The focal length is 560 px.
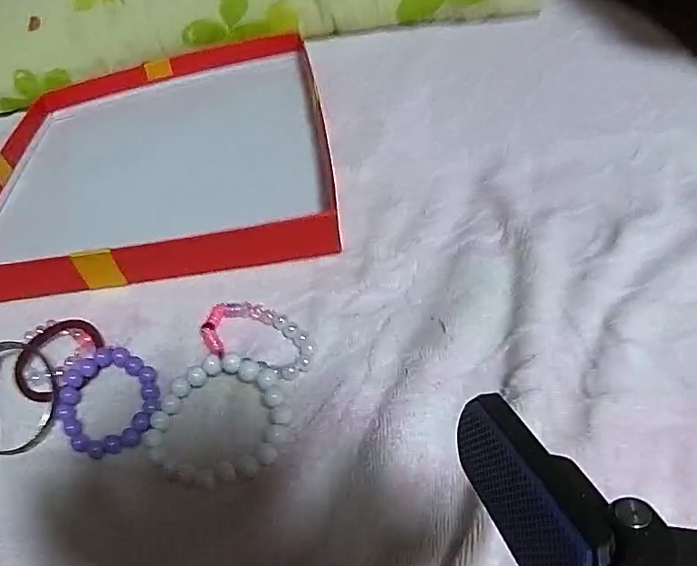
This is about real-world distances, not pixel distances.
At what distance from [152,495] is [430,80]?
0.41m

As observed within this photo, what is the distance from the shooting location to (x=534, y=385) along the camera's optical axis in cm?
26.3

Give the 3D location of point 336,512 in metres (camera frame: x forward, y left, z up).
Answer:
(0.228, 0.002, -0.099)

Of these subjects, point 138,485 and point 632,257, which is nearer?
point 138,485

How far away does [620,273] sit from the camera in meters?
0.32

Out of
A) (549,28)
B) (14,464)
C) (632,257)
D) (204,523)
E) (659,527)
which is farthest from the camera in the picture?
(549,28)

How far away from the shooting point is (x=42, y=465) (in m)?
0.25

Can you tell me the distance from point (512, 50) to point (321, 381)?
1.329 feet

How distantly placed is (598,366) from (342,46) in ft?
1.40

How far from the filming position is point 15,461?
0.25m

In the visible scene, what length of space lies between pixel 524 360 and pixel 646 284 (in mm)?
112

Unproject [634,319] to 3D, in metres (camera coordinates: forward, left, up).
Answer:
(0.296, -0.169, -0.024)

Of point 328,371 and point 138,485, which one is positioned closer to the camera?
point 138,485

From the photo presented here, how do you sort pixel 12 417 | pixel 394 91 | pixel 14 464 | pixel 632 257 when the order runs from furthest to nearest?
pixel 394 91
pixel 632 257
pixel 12 417
pixel 14 464

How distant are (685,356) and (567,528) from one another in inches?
9.77

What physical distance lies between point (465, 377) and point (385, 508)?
81 millimetres

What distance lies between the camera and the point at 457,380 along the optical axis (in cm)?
27.6

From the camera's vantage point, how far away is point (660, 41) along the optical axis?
1.730 ft

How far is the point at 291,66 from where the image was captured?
54.9 cm

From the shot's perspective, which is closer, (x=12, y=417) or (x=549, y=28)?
(x=12, y=417)

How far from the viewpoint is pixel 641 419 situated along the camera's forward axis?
9.67 inches

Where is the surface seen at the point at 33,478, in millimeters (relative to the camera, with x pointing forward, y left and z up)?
(244, 158, -108)

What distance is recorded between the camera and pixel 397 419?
0.26 meters
